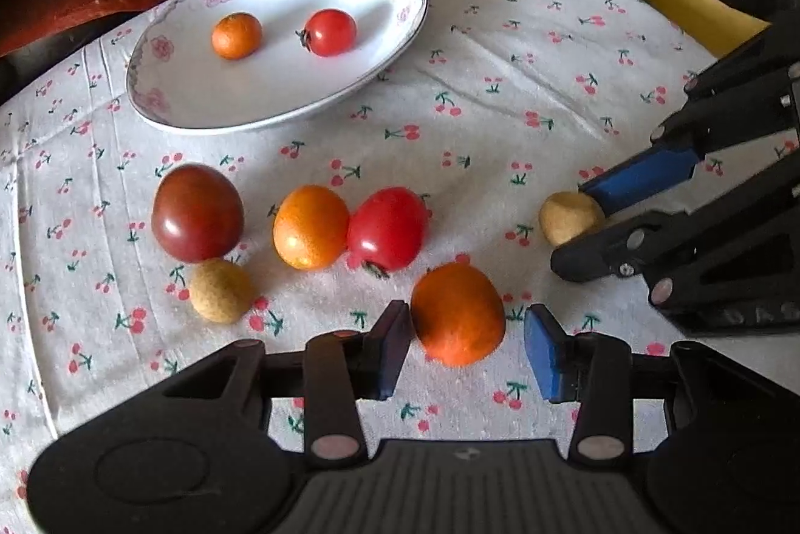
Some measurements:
How wide must the gripper open to fit around the dark red tomato at (x=388, y=228)? Measure in cm. Answer in JSON. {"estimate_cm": 2.9}
Width across the small orange at (x=455, y=305), please. Measure in cm. Answer in JSON. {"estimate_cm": 3.0}
Of the white floral plate and the dark red tomato at (x=388, y=228), which is a longer way from the camera? Answer in JSON. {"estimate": "white floral plate"}
